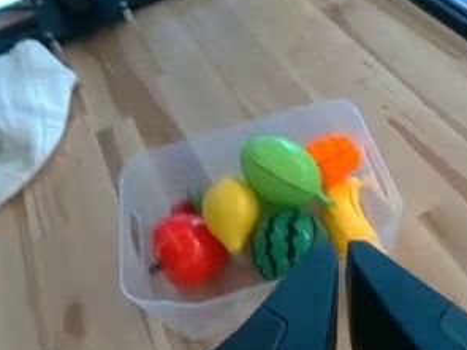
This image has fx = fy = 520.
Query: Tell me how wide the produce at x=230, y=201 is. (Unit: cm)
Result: 4.3
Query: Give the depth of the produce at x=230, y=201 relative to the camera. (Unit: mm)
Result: 389
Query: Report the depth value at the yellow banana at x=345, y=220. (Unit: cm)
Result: 39.4
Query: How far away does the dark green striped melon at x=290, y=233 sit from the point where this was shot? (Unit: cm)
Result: 37.6
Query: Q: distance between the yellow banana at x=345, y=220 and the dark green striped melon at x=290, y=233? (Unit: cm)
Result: 4.6
